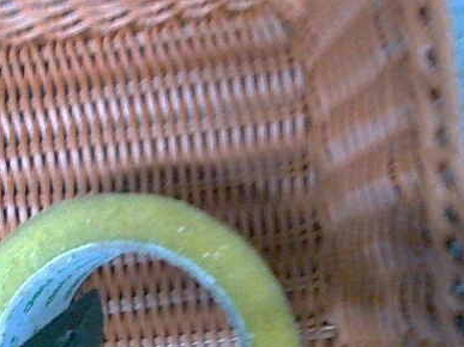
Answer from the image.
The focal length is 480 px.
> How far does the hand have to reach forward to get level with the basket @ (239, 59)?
Roughly 4.8 inches ahead of the tips.
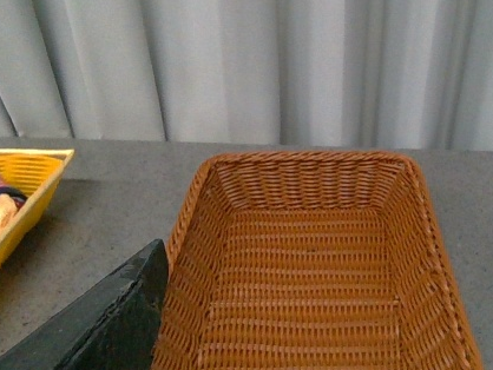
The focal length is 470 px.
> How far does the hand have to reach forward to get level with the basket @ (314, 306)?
Roughly 8.6 inches ahead of the tips.
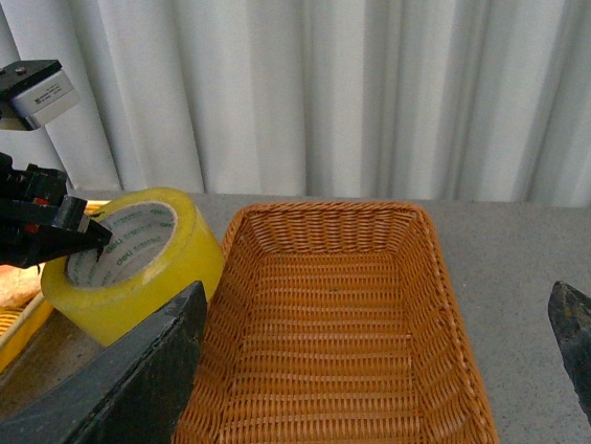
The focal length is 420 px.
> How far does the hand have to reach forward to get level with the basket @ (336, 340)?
Roughly 8.5 inches ahead of the tips.
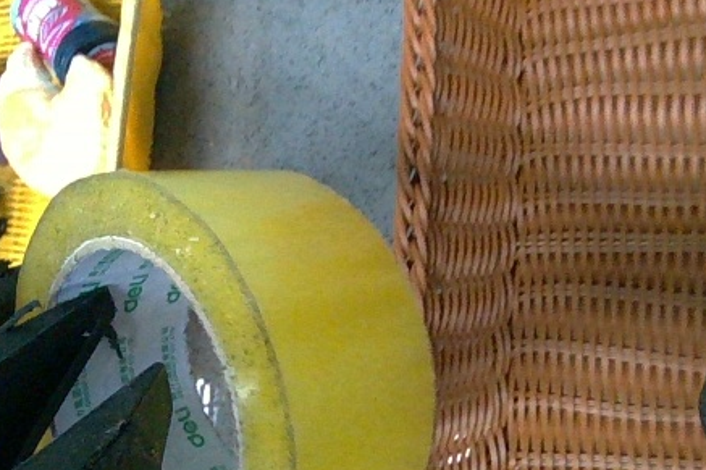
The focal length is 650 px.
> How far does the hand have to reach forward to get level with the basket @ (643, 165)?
Roughly 6.6 inches ahead of the tips.
